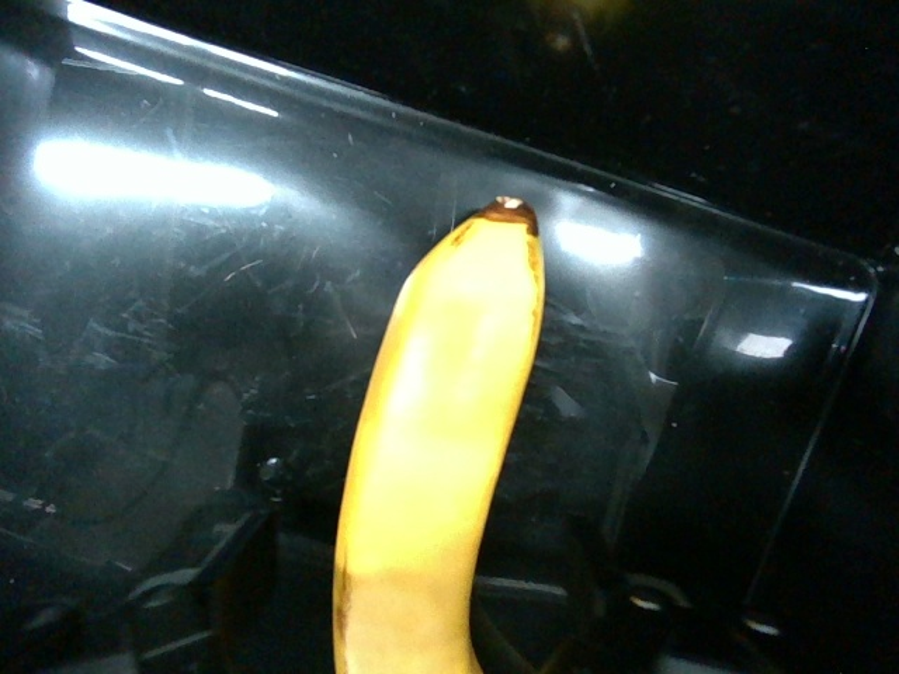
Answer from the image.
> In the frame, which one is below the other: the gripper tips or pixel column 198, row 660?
pixel column 198, row 660
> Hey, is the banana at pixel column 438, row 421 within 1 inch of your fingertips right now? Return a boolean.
false
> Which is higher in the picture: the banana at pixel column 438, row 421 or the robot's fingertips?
the banana at pixel column 438, row 421
